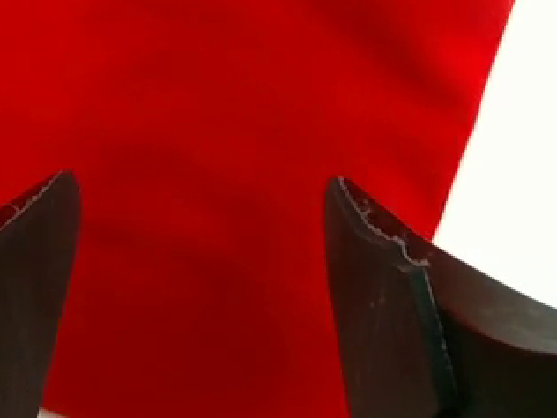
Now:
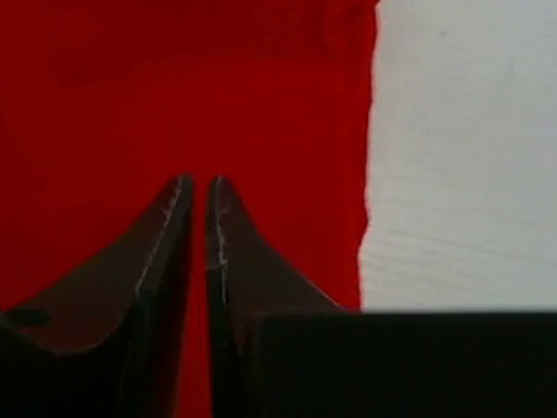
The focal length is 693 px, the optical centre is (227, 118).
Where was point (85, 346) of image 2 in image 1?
on the gripper
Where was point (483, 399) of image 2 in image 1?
on the gripper
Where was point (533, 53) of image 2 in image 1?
out of view
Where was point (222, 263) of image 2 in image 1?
on the gripper
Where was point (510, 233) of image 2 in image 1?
out of view
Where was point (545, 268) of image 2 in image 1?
out of view
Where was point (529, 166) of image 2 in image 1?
out of view
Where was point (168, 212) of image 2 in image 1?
on the gripper
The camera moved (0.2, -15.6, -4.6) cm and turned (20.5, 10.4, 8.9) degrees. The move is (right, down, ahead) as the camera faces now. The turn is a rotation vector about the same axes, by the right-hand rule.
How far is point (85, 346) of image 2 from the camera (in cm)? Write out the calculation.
Same point in image 1: it moves with the camera, so can't triangulate
Estimated depth ≈ 4.1 cm
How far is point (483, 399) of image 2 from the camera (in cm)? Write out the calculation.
Same point in image 1: it moves with the camera, so can't triangulate
Estimated depth ≈ 3.2 cm
